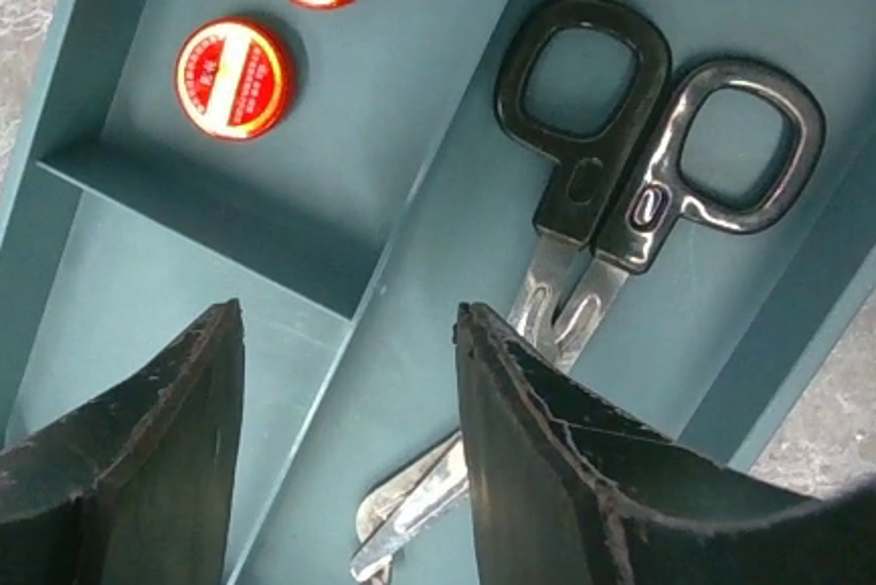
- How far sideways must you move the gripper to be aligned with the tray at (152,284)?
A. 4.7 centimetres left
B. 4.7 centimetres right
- A. 4.7 centimetres left
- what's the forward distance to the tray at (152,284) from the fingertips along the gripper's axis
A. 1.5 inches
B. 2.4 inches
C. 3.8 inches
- A. 1.5 inches
